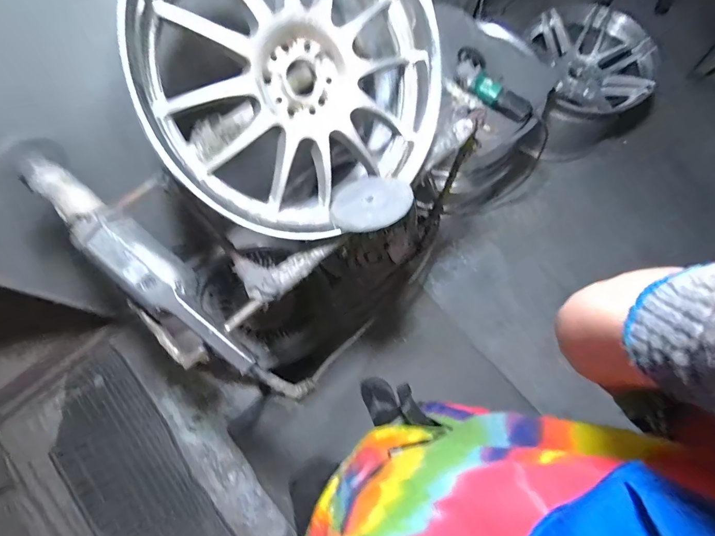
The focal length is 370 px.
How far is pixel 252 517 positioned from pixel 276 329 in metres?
0.611

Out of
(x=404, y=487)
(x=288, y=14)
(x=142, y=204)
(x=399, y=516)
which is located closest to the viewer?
(x=399, y=516)

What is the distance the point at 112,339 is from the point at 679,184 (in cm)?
209.6

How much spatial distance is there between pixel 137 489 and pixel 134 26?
1307 millimetres

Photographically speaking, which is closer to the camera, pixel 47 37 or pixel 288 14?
pixel 288 14

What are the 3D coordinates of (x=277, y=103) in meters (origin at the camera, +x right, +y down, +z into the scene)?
(-0.126, -0.259, 0.593)

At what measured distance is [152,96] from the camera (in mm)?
498

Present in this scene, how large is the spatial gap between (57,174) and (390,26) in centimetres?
62.3

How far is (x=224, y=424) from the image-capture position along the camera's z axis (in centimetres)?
123.2

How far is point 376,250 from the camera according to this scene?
113.5cm

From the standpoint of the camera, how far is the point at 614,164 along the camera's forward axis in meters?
1.494

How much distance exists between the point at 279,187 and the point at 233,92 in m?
0.149

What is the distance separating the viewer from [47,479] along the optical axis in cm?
113.0

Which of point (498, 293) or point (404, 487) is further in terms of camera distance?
point (498, 293)

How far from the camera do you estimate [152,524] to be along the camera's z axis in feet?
3.743

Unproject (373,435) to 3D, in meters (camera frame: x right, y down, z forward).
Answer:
(0.023, 0.251, 0.557)

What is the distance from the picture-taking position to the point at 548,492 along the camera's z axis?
0.723 feet

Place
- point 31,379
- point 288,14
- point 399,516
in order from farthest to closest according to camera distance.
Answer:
1. point 31,379
2. point 288,14
3. point 399,516

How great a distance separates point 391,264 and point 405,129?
52.3 cm

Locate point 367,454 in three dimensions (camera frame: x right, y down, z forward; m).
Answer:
(0.014, 0.260, 0.517)

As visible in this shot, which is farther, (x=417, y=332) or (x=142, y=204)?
(x=417, y=332)

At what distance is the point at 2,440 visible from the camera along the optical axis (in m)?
1.146

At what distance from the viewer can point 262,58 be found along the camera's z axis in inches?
21.82
